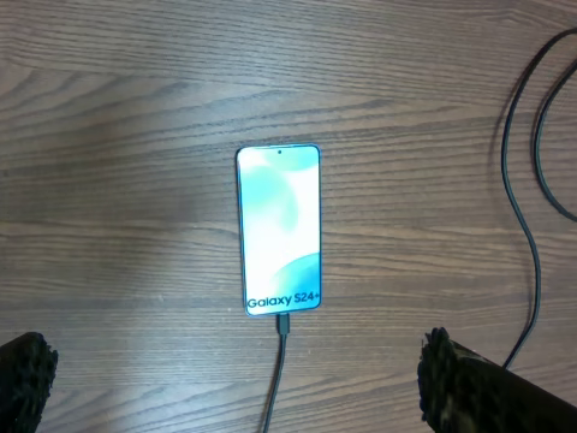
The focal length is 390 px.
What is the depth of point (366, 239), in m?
0.384
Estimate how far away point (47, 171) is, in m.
0.320
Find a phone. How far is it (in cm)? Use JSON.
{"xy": [279, 168], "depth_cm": 34.5}
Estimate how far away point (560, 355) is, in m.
0.463
